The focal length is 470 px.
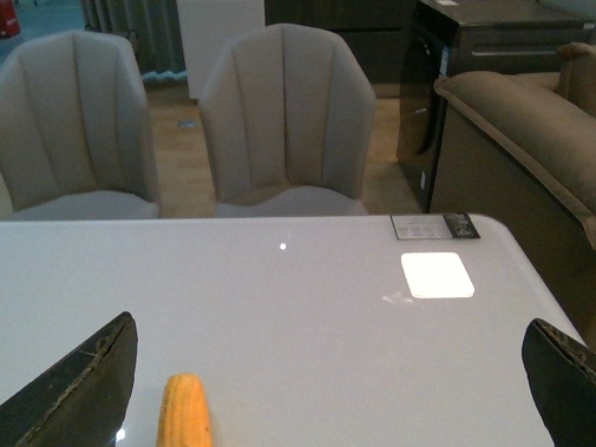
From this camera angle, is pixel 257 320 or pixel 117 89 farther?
pixel 117 89

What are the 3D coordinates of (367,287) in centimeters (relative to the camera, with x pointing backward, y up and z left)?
(-67.0, -9.1, -9.9)

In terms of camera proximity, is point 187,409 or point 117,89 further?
point 117,89

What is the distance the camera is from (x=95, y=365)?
0.263 ft

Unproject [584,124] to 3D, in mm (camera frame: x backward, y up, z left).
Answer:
(-1181, 249, -719)

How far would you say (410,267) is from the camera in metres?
0.710

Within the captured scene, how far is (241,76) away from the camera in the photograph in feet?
3.874

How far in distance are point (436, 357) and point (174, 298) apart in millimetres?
352

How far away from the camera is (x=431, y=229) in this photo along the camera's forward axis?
79.6cm

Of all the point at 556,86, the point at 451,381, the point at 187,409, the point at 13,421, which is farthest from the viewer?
the point at 556,86

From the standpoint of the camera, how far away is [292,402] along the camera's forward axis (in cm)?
49.8

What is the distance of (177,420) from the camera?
410 mm

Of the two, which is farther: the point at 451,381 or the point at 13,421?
the point at 451,381

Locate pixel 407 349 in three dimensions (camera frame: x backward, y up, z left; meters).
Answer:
(-0.571, -0.153, -0.133)

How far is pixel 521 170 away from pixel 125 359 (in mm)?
1346

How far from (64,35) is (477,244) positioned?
109.6 centimetres

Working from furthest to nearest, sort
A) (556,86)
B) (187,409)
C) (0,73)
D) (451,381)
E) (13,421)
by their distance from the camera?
(556,86), (0,73), (451,381), (187,409), (13,421)

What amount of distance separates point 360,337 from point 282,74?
2.717ft

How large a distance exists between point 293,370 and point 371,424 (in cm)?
10.6

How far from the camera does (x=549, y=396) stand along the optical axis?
0.299ft

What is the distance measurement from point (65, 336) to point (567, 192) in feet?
3.412

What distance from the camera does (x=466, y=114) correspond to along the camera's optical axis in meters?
1.533

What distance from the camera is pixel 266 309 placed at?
63.0 cm
